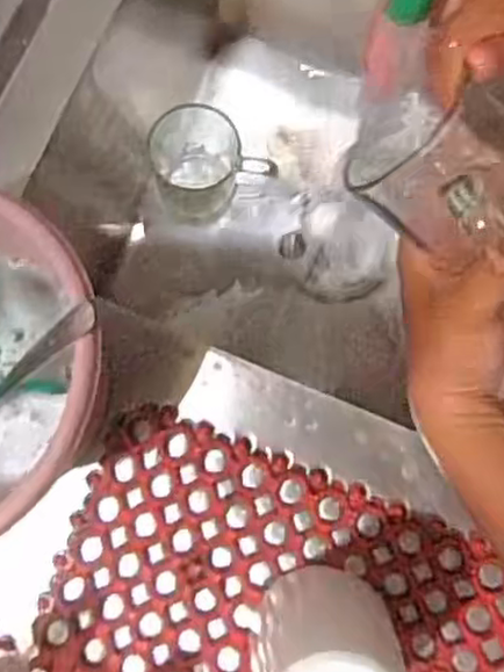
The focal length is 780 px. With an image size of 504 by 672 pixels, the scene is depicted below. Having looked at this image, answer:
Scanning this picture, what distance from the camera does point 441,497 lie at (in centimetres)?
47.6

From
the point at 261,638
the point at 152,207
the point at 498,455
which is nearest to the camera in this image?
the point at 498,455

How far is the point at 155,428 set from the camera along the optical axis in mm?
481

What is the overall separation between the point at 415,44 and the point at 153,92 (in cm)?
42.8

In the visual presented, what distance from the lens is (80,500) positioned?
0.479 metres

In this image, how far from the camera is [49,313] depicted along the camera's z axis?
0.446 meters

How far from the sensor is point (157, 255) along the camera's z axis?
806 mm

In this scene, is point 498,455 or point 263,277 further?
point 263,277

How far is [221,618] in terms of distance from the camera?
471 millimetres

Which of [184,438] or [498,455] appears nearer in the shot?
[498,455]

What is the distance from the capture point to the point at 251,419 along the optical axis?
0.485 meters

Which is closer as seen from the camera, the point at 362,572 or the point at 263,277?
the point at 362,572

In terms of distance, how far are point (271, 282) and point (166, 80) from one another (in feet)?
0.766

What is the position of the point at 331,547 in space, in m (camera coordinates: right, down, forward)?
(0.046, 0.119, 0.473)

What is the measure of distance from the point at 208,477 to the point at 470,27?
292 millimetres

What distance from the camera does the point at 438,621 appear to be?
0.467 meters

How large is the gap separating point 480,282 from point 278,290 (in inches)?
16.80

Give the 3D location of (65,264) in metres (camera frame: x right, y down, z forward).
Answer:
(-0.085, -0.034, 0.356)

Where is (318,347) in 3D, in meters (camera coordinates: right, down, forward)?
(0.067, 0.008, 0.805)

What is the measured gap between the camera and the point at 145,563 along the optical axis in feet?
1.568

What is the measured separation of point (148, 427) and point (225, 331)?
0.335 metres

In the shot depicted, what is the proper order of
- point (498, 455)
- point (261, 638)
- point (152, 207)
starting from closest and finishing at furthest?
point (498, 455) < point (261, 638) < point (152, 207)

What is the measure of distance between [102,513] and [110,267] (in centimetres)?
37.2
